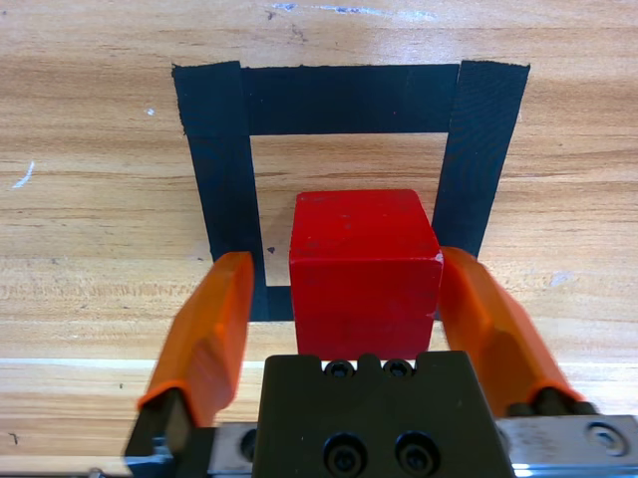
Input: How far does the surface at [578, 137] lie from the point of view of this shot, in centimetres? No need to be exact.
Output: about 12 centimetres
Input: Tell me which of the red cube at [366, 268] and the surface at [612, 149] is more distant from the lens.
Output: the surface at [612, 149]
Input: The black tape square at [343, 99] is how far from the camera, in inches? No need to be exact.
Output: about 5 inches
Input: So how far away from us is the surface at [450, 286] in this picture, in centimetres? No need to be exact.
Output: about 13 centimetres
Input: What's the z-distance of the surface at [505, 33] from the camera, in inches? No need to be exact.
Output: about 4 inches
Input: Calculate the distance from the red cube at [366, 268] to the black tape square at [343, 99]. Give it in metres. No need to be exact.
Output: about 0.05 metres
